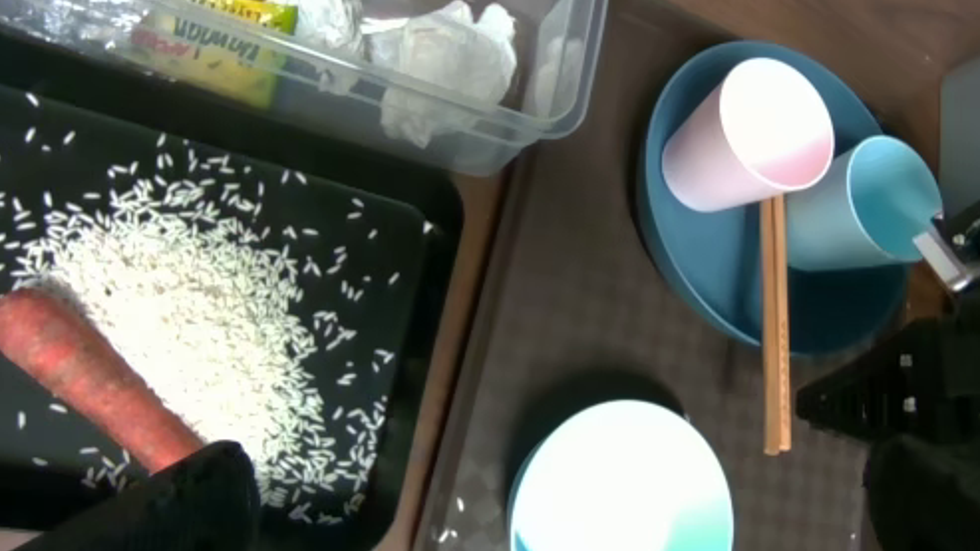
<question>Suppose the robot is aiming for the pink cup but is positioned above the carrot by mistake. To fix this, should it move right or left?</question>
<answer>right</answer>
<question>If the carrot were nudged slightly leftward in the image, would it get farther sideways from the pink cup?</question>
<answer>yes</answer>
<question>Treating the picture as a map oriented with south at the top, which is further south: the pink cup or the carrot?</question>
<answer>the pink cup</answer>
